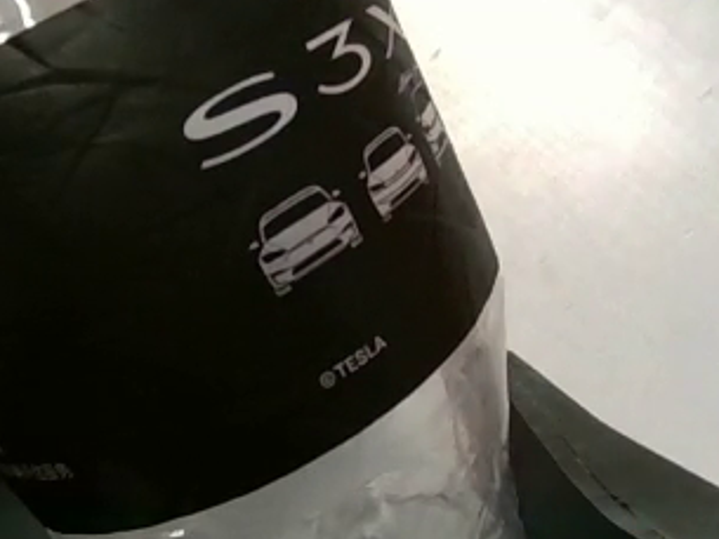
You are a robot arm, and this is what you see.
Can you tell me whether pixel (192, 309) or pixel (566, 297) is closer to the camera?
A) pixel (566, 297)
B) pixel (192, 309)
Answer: B
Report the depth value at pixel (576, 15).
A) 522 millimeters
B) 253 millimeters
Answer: B
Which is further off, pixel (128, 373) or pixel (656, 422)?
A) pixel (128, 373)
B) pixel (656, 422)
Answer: B
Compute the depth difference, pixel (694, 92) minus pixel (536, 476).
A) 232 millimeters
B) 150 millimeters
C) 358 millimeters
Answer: B
